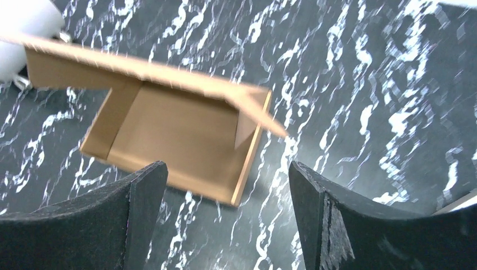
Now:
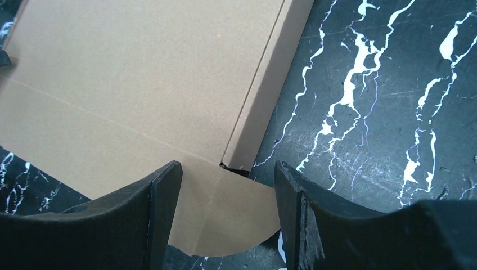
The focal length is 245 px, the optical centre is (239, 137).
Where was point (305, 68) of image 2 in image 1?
[262, 152]
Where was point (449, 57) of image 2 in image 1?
[324, 146]
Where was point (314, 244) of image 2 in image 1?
on the gripper
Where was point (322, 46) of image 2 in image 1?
[269, 140]
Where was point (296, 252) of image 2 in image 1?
on the gripper
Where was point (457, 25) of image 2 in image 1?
[326, 132]
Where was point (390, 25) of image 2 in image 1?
[299, 131]
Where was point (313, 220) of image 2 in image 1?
on the gripper
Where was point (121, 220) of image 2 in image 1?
on the gripper
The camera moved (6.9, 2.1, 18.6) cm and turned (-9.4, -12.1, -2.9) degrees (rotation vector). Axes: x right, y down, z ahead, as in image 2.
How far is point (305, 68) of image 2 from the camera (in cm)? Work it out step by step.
Same point in image 1: (262, 152)
Lens distortion: small
With the camera's turn undone = (262, 152) rotated by (9.4, 12.1, 2.9) degrees = (317, 114)
Shift in y = 114 − 68 = 46 px
Pixels from centre = 114 − 137 = -23 px
Depth = (focal length × move down − pixels from centre × move ahead) ÷ shift = (245 × 2.1 − (-23) × 18.6) ÷ 46 = (514.5 − (-427.8)) ÷ 46 = 942.3 ÷ 46 = 20.5 cm
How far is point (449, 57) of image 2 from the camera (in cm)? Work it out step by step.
Same point in image 1: (324, 146)
Lens distortion: small
With the camera's turn undone = (324, 146) rotated by (9.4, 12.1, 2.9) degrees = (389, 111)
Shift in x = 389 − 449 = -60 px
Pixels from centre = 389 − 239 = 150 px
Depth = (focal length × move right − pixels from centre × move ahead) ÷ shift = (245 × 6.9 − 150 × 18.6) ÷ (-60) = (1690.5 − 2790) ÷ (-60) = -1099.5 ÷ (-60) = 18.3 cm
